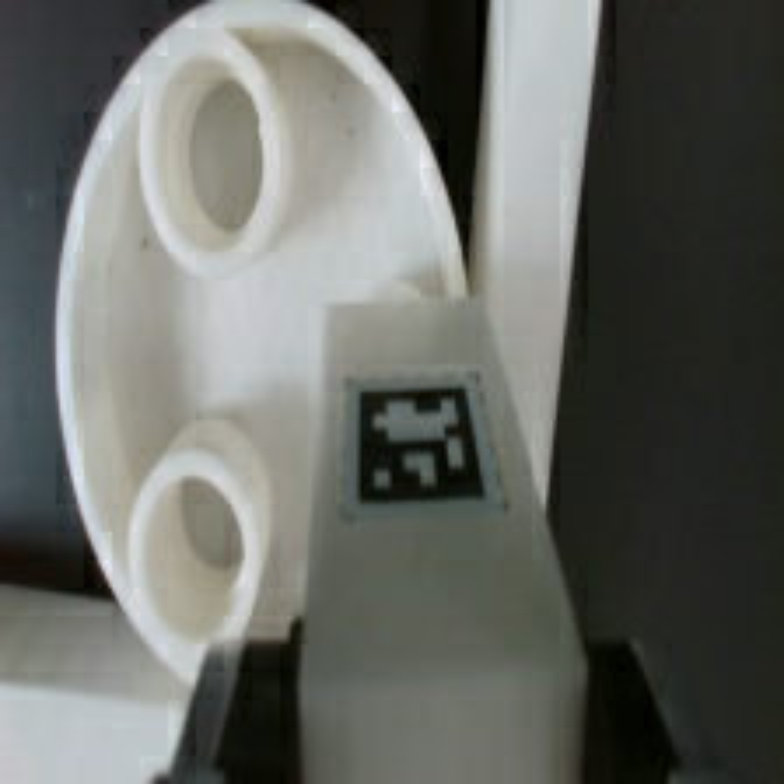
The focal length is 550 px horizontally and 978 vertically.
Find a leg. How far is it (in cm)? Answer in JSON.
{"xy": [428, 526], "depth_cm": 8.1}
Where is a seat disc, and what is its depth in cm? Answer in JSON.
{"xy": [246, 334], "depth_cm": 16.1}
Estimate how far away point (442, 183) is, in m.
0.161
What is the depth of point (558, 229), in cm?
13.5
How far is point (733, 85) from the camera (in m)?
0.162
